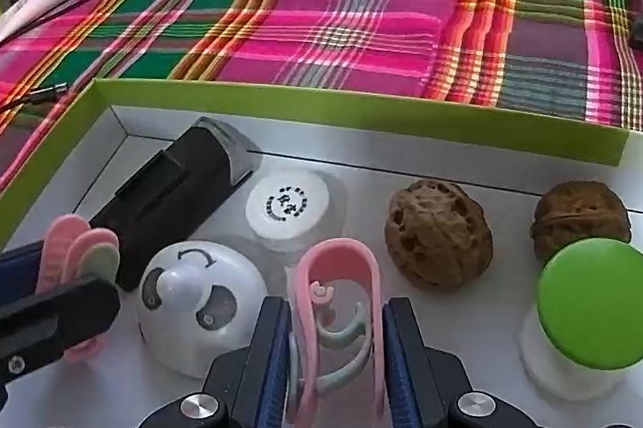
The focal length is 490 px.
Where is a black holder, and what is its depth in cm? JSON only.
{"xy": [176, 189], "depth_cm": 15.8}
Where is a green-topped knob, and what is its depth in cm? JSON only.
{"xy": [600, 311], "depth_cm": 9.5}
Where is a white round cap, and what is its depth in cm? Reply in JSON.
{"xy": [286, 204], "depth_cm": 14.6}
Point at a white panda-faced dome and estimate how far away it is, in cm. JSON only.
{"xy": [196, 309], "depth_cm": 12.9}
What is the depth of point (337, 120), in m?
0.157
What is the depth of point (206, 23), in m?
0.266
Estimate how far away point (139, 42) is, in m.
0.273
